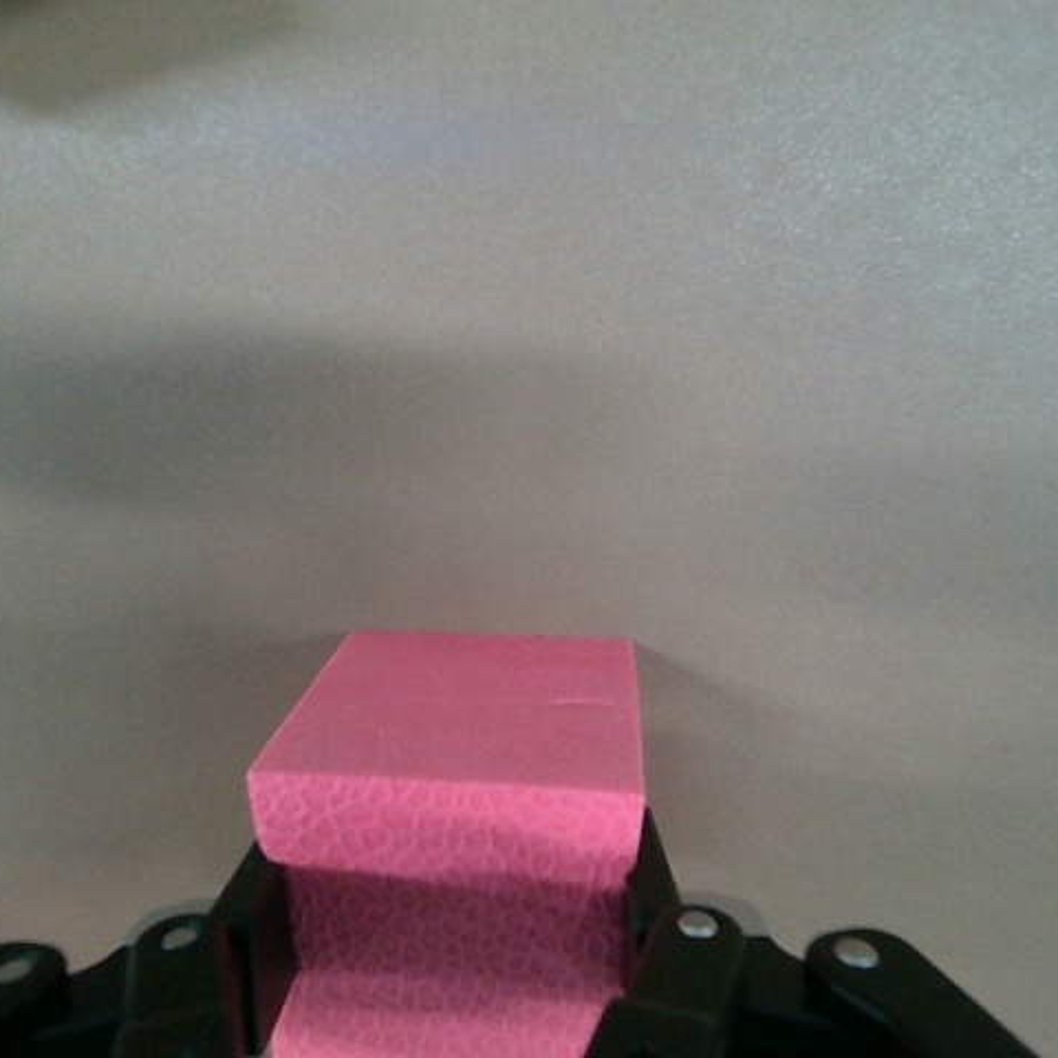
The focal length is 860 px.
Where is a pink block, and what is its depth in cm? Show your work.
Position in the image: (448, 794)
Endpoints: (261, 845), (635, 845)
Span in pixels = 635 − 261 = 374 px
True span ≈ 5.8 cm
Depth = focal length × true span ÷ span in pixels = 860 × 5.8 ÷ 374 = 13.3 cm
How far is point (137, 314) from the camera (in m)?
0.171
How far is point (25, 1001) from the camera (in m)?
0.099
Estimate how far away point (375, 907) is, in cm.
13.5
